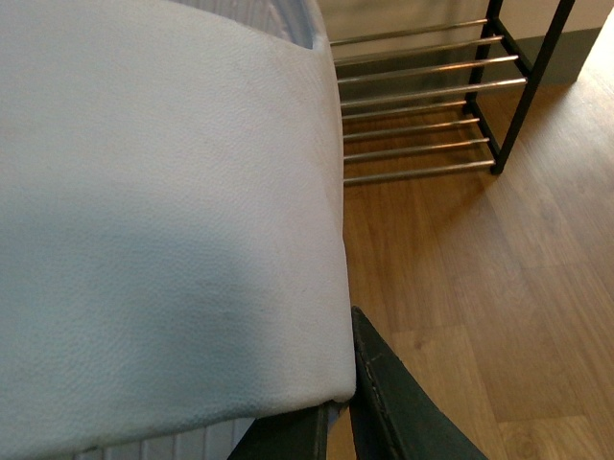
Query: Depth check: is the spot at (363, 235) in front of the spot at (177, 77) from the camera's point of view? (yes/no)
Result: no
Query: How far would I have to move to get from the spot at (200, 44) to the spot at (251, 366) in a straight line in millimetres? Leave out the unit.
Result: 59
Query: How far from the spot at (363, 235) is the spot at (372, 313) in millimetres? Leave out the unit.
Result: 139
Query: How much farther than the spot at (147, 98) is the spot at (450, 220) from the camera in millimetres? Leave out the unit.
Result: 565
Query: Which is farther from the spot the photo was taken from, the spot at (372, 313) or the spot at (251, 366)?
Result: spot at (372, 313)
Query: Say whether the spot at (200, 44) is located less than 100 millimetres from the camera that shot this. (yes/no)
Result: yes
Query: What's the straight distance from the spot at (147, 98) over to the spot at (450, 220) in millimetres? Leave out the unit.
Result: 624
